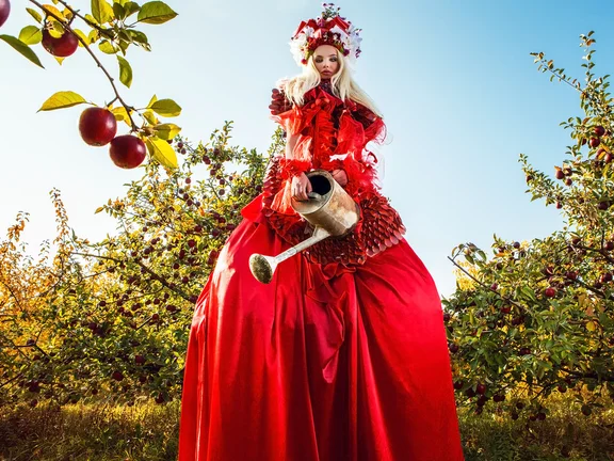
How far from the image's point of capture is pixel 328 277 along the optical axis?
1.93 meters

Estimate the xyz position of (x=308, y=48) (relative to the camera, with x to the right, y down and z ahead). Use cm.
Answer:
(1, -88, 251)

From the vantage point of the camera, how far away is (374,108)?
238 centimetres

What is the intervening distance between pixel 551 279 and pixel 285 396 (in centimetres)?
184

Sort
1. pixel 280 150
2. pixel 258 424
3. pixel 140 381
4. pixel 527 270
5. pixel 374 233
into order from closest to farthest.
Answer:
1. pixel 258 424
2. pixel 374 233
3. pixel 527 270
4. pixel 140 381
5. pixel 280 150

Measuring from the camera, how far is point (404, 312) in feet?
6.11

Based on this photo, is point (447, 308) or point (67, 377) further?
point (67, 377)

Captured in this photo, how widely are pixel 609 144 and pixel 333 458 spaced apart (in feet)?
8.51

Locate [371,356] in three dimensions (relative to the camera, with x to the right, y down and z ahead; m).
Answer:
(0.23, 0.44, 1.80)

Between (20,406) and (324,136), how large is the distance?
11.3ft

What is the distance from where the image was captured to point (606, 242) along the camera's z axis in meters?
3.13

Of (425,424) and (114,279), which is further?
(114,279)

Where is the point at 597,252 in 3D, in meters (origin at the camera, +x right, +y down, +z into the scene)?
(1.61, 0.12, 2.86)

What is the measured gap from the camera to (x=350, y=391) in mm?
1712

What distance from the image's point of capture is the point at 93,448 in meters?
3.26

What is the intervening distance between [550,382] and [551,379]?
119 millimetres

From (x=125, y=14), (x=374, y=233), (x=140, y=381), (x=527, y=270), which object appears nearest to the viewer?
(x=125, y=14)

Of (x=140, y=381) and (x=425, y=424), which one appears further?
(x=140, y=381)

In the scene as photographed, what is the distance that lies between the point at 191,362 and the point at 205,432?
32cm

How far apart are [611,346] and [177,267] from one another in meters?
2.57

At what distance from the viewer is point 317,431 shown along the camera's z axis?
172 cm

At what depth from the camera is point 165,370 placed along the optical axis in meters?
3.23

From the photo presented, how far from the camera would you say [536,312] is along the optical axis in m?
2.34
